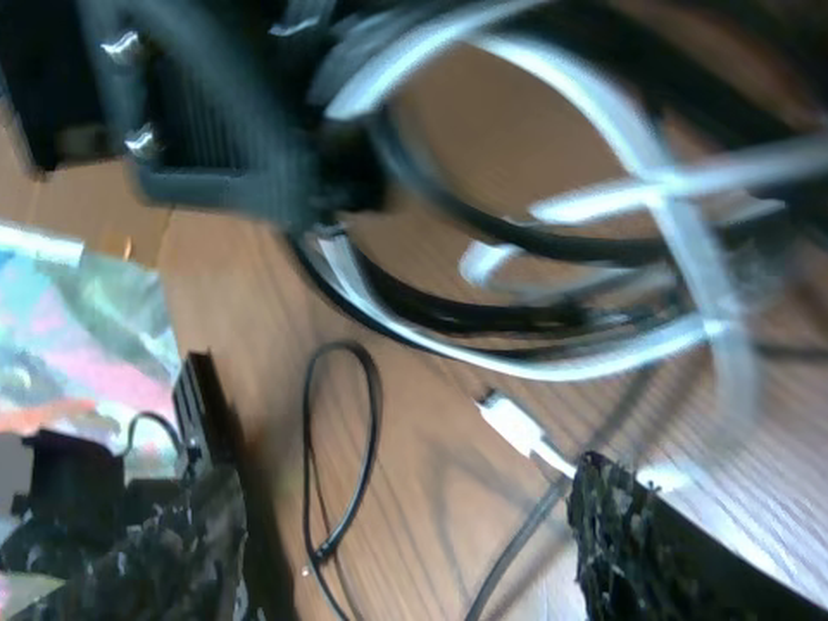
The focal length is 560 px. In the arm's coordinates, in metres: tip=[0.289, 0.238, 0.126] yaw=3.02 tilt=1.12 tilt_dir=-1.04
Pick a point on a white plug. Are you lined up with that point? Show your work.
White plug: at (508, 420)
Going straight down, the gripper lands at: (732, 520)
Error right in the picture ~ -0.087 m
Error up in the picture ~ 0.043 m
Picture right, in the arm's axes = (cos(yaw), sin(yaw)) = (cos(3.02), sin(3.02)) = (-0.993, 0.121)
Picture up, in the arm's axes = (-sin(yaw), cos(yaw)) = (-0.121, -0.993)
Move = error right * picture right + error up * picture up = -0.087 * (-0.993, 0.121) + 0.043 * (-0.121, -0.993) = (0.081, -0.053) m
Goal = tip + move = (0.289, 0.238) + (0.081, -0.053) = (0.370, 0.185) m
Length of the move = sqrt(0.081**2 + (-0.053)**2) = 0.097 m
Lined up (within 0.02 m)? 0.097 >= 0.02, so no
